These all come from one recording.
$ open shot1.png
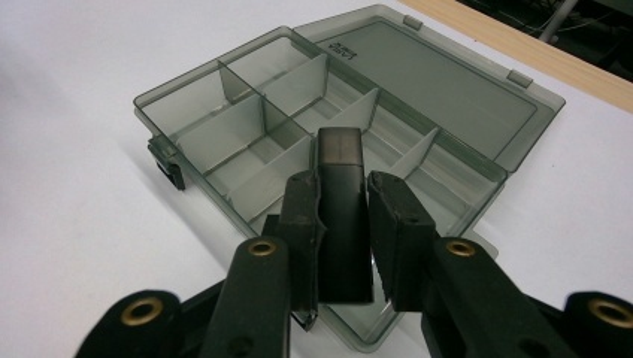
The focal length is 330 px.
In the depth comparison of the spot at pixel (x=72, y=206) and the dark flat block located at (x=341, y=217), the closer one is the dark flat block located at (x=341, y=217).
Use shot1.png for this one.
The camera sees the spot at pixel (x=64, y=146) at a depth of 22.9 centimetres.
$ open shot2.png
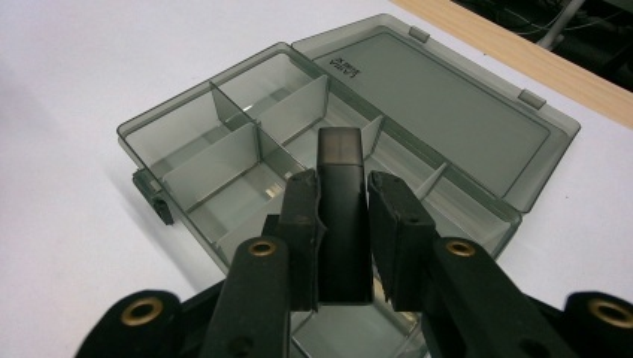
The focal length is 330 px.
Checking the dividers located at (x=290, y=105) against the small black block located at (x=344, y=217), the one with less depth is the small black block.
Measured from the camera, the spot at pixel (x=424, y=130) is 25.1 centimetres away.
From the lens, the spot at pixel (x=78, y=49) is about 28.1 centimetres away.
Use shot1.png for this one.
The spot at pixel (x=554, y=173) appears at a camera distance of 24.1 centimetres.
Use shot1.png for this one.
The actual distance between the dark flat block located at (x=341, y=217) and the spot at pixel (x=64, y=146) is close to 23.6 centimetres.
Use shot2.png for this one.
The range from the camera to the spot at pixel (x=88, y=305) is 17.3 centimetres.
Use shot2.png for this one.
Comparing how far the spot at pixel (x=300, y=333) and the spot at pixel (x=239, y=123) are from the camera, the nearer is the spot at pixel (x=300, y=333).
